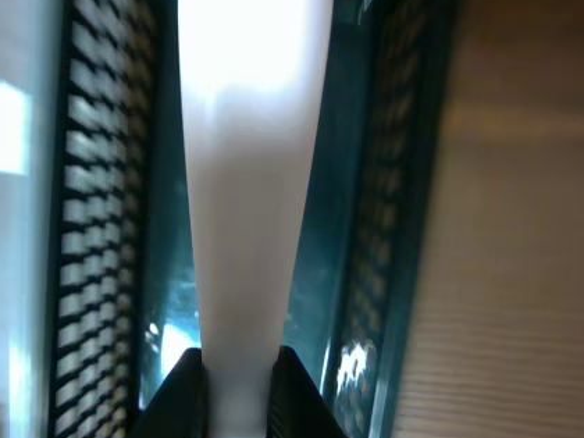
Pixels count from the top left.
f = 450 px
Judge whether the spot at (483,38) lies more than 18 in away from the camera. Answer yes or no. No
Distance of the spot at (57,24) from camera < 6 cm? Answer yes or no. No
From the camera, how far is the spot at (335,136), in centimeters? 21.1 cm
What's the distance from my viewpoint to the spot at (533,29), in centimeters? 20.9 cm
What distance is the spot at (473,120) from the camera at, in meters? 0.215 m
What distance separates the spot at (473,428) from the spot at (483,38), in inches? 7.2 in
